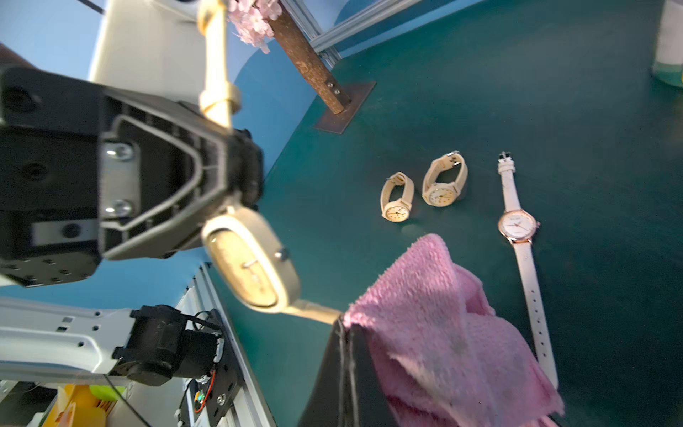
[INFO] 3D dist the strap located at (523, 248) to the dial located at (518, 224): 2.2 cm.
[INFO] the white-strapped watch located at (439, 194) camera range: 28.5 cm.
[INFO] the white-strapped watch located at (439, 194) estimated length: 7.5 cm.
